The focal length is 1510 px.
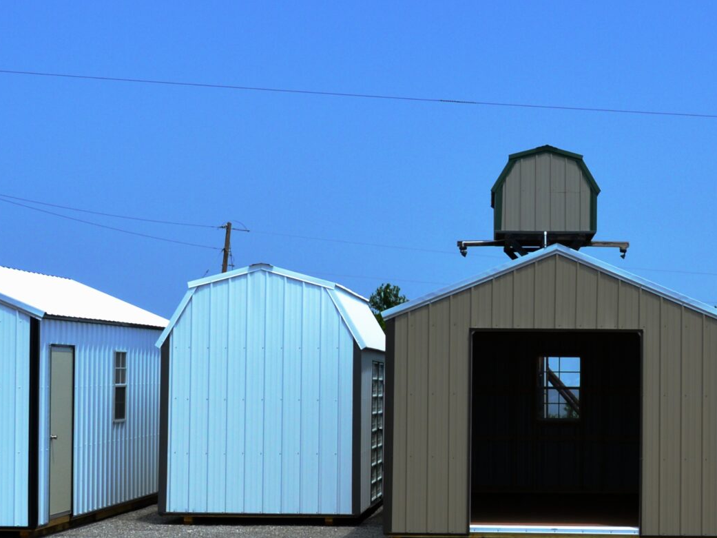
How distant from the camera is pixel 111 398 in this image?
65.4 ft

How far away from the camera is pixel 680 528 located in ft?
52.2

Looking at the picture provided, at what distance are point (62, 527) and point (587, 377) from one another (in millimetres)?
7920

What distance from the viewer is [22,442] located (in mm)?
16989

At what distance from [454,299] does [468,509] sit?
2.27 metres

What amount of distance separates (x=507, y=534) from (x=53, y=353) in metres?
5.64

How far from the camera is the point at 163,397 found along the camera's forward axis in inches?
732

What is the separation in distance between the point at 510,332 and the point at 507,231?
7564 mm

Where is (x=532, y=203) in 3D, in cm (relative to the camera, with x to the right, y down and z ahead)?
(274, -103, 2385)

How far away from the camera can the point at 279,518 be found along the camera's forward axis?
1845 centimetres

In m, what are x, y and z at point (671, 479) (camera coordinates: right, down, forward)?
(3.34, 2.25, 16.03)

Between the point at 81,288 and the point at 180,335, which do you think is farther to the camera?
the point at 81,288

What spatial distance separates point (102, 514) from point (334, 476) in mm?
3244

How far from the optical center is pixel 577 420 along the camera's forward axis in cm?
2177

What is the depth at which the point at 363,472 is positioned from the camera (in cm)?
1853

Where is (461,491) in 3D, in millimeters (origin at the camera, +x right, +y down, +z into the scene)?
(1112, 2395, 16208)

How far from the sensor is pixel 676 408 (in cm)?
1617

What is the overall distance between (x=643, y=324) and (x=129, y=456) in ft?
26.1

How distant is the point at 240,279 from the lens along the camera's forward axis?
1877cm

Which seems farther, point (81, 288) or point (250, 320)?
point (81, 288)
